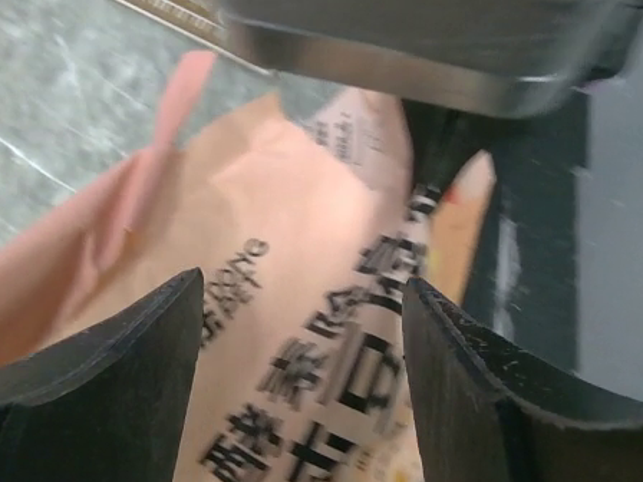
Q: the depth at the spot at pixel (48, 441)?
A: Roughly 2.7 inches.
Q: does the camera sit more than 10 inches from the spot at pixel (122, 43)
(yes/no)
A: Yes.
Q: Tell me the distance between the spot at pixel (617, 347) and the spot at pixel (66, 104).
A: Roughly 15.5 inches.
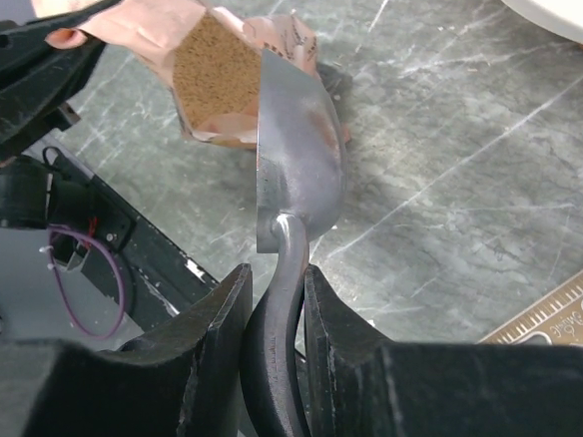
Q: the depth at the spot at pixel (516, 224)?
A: Roughly 13.7 inches.
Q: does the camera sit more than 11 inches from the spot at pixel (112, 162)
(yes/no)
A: Yes.
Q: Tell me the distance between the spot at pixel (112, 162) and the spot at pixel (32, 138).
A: Roughly 13.2 inches.
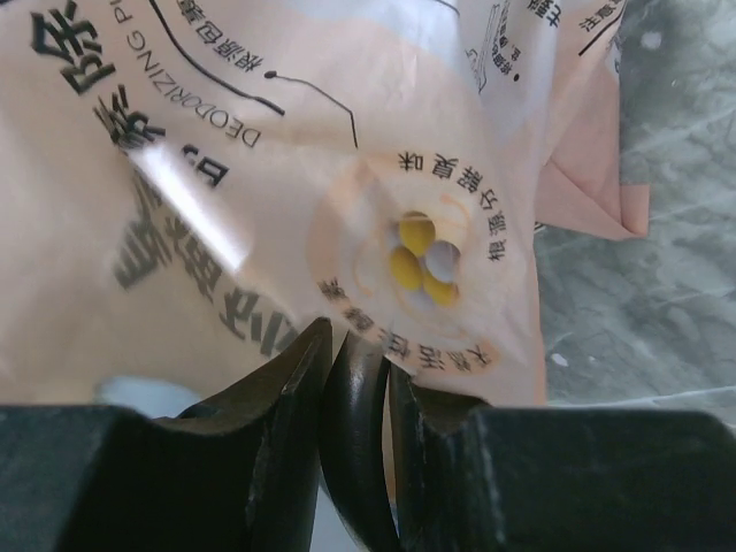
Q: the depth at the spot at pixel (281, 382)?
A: Roughly 3.6 inches.
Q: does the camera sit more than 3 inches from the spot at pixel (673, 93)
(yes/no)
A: Yes.
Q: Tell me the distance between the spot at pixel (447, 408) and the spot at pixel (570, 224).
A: Roughly 5.8 inches.
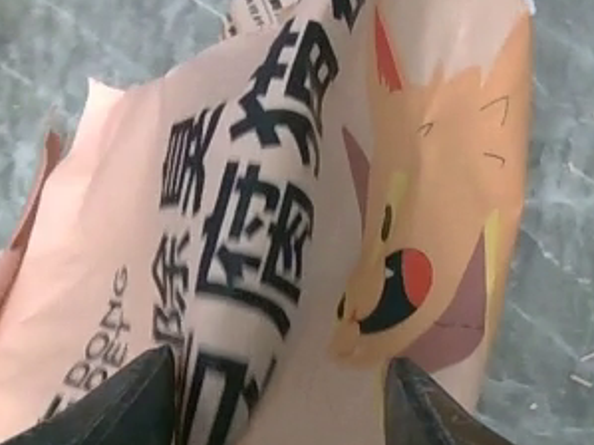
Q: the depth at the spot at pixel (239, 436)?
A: Roughly 5.5 inches.
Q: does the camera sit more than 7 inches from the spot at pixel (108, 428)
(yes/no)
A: No.
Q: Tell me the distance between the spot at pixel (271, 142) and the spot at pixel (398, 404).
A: Roughly 2.1 inches.
